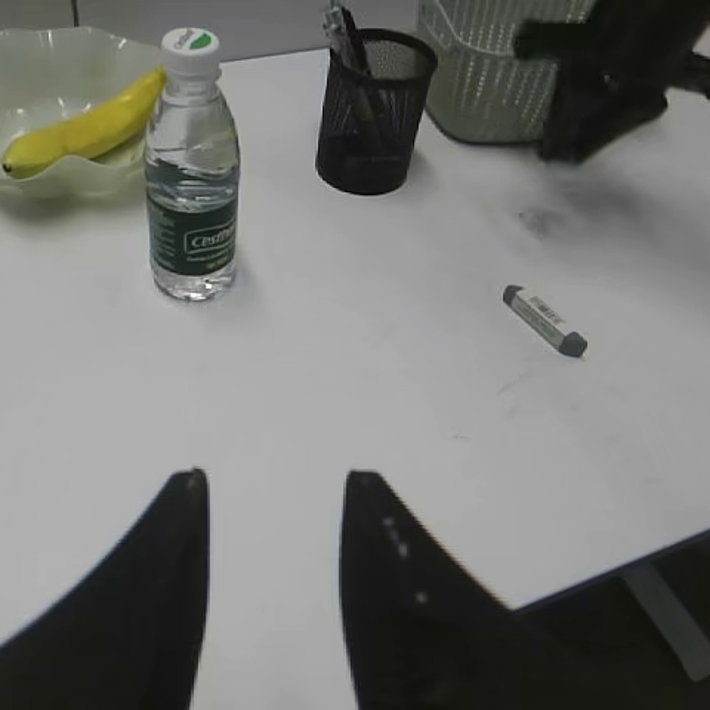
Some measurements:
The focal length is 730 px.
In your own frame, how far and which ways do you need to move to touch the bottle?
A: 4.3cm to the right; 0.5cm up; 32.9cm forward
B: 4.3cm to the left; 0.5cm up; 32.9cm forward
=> B
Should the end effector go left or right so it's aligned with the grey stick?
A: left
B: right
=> B
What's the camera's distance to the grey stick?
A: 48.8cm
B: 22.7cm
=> A
